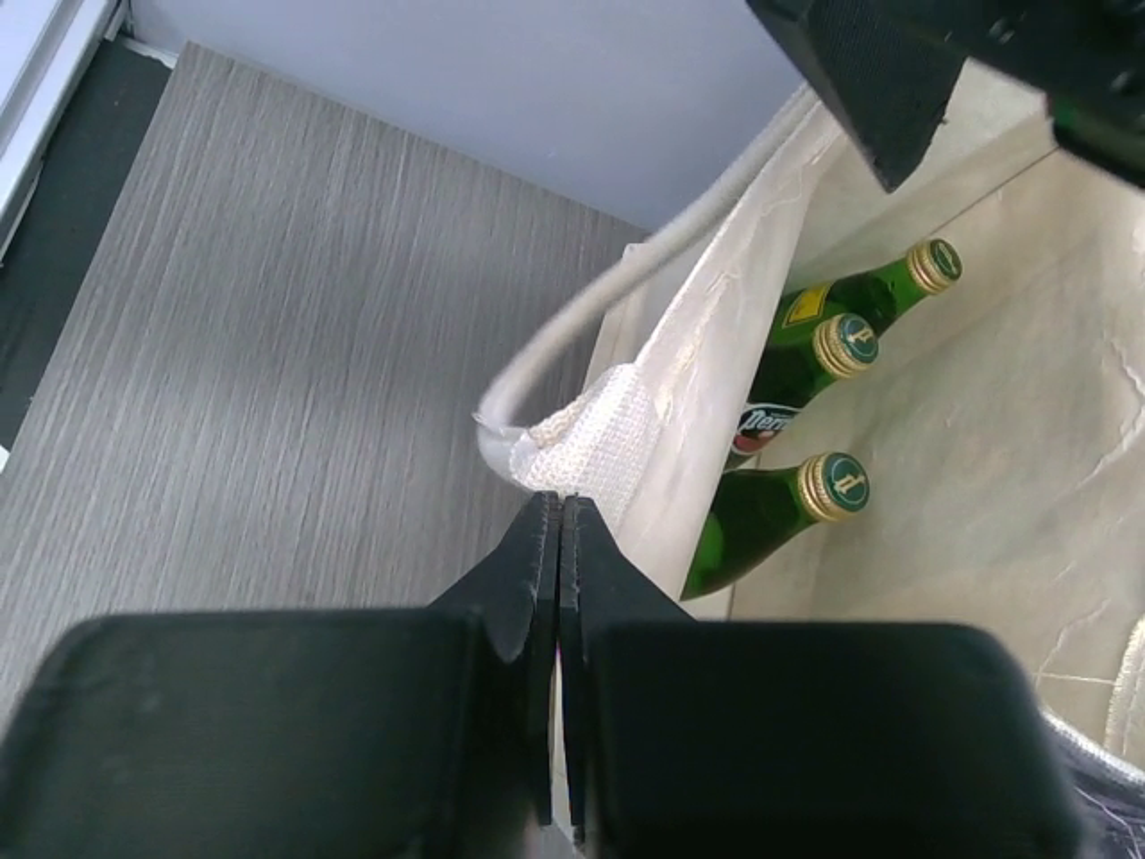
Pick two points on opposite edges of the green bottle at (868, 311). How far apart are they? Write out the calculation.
Real span ≈ 3.9 cm
Endpoints: (854, 274), (878, 336)
Apparent span = sqrt((878 - 854)^2 + (336 - 274)^2) = 66 px
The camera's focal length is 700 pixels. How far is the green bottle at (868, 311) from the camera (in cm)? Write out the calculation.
Depth = focal length * real span / apparent span = 700 * 3.9 / 66 = 41.4 cm
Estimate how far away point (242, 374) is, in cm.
36.8
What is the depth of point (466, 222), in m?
0.461
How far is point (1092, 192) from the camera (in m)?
0.338
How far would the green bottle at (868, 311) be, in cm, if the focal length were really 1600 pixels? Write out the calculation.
Depth = focal length * real span / apparent span = 1600 * 3.9 / 66 = 94.5 cm
